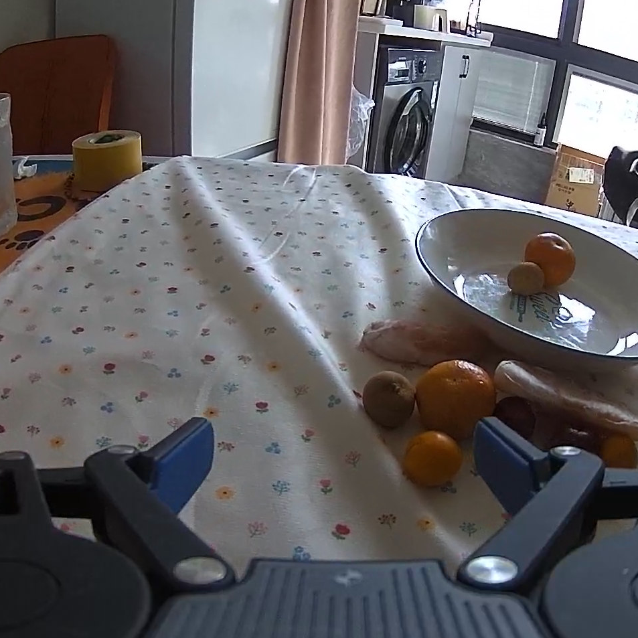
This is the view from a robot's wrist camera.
Of the small orange at (432, 457) and the yellow tape roll at (106, 160), the camera is farther from the yellow tape roll.
The estimated width of the brown longan at (389, 399) is 1.1 inches.
From the camera's viewpoint, the closer of the brown longan at (389, 399) and the floral cloth at (150, 288) is the brown longan.
